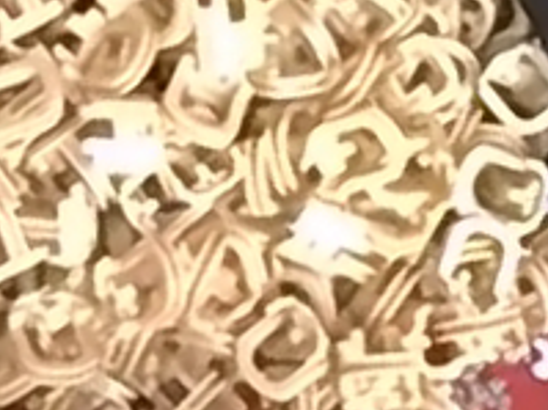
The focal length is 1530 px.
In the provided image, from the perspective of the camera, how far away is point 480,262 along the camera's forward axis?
427 millimetres

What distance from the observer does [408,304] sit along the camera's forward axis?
42.5cm

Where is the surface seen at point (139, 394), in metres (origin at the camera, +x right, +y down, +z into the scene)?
(-0.037, 0.051, 0.417)

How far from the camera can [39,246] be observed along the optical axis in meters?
0.40

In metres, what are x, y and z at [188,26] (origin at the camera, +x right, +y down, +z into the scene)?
(-0.023, -0.048, 0.405)

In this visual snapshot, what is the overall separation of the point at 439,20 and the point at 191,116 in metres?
0.08

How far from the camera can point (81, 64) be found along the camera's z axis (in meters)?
0.41

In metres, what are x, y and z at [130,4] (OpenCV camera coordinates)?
(-0.039, -0.054, 0.412)

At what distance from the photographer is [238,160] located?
400mm

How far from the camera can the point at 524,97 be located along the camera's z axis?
0.44 metres

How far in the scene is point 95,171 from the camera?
394 mm

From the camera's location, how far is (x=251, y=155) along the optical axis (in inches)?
15.79

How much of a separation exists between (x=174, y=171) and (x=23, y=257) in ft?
0.15

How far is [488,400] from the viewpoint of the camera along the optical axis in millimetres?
434
